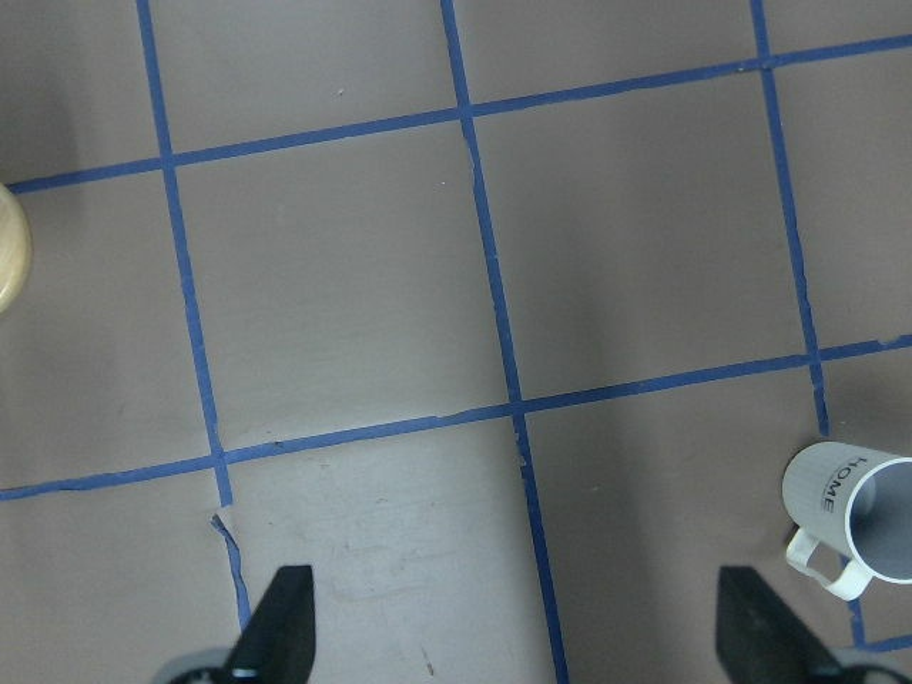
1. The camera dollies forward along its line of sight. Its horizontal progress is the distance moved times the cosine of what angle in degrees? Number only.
90
